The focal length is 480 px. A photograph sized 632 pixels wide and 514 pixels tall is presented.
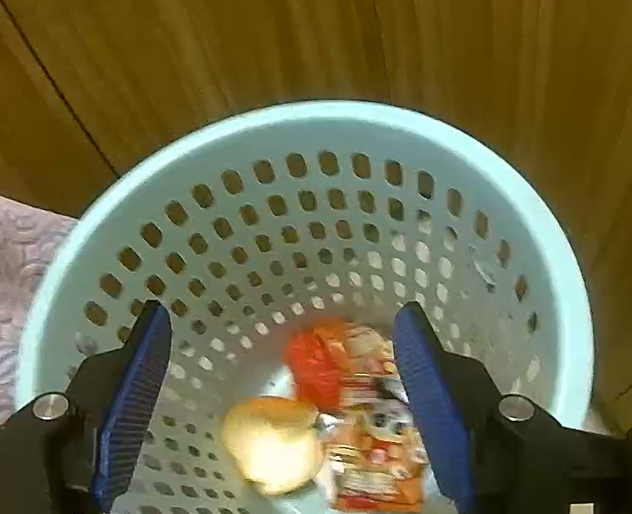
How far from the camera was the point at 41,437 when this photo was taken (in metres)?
0.067

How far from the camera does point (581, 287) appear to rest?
17.1 cm

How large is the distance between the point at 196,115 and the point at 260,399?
351 millimetres

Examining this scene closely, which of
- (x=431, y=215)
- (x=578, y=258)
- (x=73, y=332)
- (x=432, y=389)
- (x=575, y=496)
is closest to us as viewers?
(x=575, y=496)

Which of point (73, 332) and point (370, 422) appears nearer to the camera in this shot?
point (73, 332)

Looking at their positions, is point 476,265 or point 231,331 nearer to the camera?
point 476,265

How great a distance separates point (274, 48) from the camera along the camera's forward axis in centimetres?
54.4

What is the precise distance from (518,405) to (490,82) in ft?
1.760

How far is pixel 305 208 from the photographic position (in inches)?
12.57

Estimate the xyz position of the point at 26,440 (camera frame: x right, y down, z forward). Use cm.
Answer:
(-4.7, 3.2, 6.6)

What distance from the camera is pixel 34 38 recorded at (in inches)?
15.51

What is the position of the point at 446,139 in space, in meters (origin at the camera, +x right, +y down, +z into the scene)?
(0.066, -0.057, 0.230)

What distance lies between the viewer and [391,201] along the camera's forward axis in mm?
289

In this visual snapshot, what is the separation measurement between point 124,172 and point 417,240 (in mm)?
420

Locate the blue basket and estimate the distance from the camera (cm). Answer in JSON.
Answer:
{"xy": [162, 190], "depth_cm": 27.4}

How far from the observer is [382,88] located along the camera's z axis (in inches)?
26.41

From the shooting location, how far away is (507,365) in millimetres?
244

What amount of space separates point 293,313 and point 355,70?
385 mm
